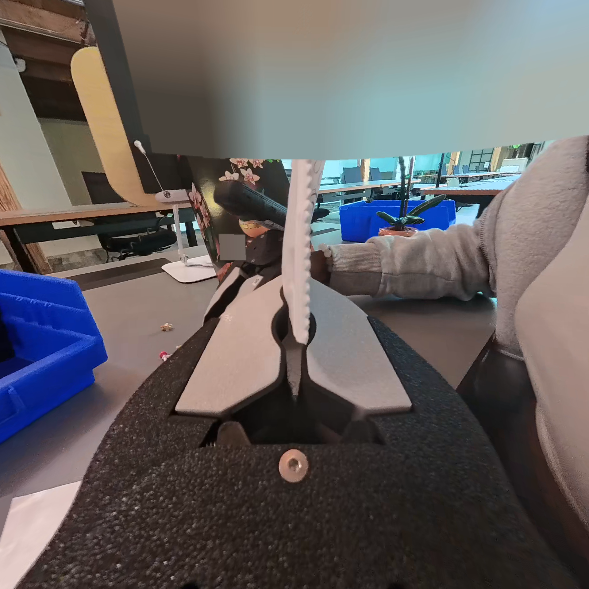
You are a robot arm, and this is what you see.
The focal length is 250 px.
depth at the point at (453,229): 34.9 centimetres
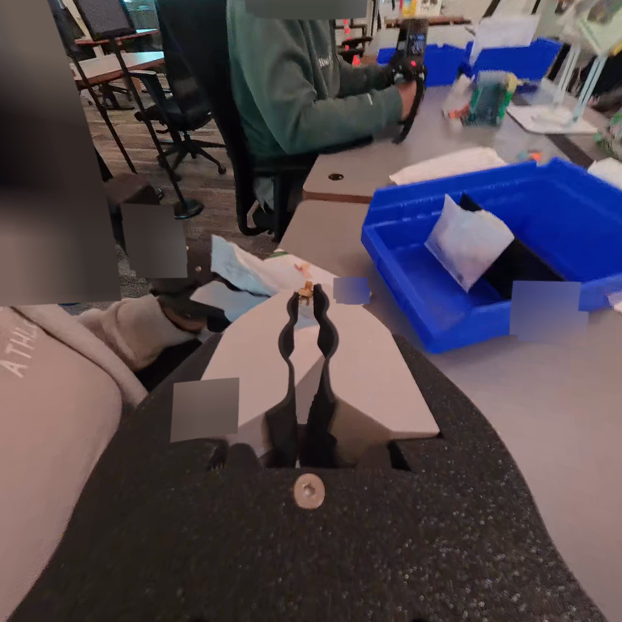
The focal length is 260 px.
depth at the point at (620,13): 51.3 centimetres
